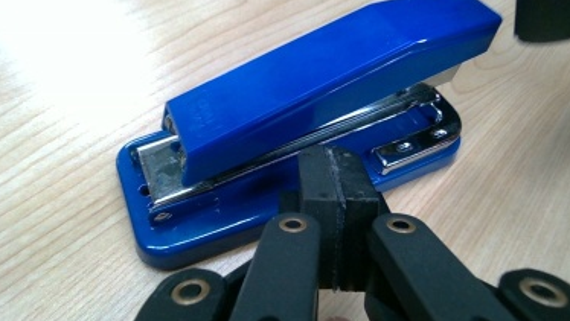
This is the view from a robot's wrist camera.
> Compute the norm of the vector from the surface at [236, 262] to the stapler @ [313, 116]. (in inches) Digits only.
2.1
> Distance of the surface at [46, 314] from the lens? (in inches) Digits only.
3.8
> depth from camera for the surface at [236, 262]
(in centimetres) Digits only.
10.8
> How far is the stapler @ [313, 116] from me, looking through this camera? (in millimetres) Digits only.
97
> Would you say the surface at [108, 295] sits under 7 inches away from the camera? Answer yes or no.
yes
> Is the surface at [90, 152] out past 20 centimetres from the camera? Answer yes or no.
no
